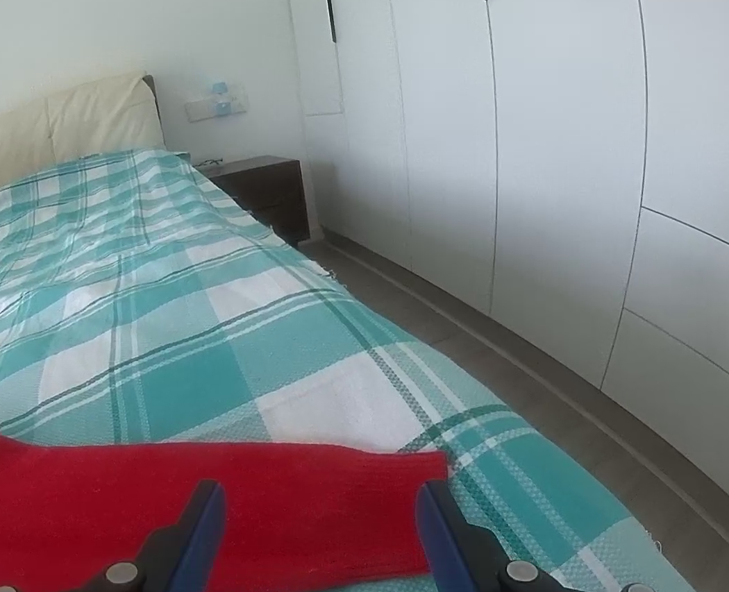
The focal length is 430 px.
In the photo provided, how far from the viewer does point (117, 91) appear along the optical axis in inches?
50.71

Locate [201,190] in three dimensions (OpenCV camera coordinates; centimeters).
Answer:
(-41.4, -29.1, 104.5)

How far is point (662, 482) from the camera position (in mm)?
700

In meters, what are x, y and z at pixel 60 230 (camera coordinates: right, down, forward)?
(-0.807, -0.220, 0.941)

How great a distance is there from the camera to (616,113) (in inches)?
25.98

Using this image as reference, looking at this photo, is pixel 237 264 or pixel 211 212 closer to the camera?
pixel 237 264

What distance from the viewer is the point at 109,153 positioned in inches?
49.91

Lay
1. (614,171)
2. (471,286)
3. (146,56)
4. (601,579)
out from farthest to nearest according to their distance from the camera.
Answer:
1. (146,56)
2. (471,286)
3. (614,171)
4. (601,579)

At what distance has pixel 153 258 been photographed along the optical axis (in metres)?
0.534

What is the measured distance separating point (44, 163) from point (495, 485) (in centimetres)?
167.8

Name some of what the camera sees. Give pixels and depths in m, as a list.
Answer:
- nightstand (265,187): 1.530 m

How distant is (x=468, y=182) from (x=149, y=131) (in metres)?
1.154

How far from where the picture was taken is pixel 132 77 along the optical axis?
4.361 feet

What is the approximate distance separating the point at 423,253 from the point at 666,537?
1.073 m

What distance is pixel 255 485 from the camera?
7.81 inches

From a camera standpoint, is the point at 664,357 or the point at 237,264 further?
the point at 664,357

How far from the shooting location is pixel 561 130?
31.13 inches

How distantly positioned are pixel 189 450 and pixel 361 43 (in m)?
1.466
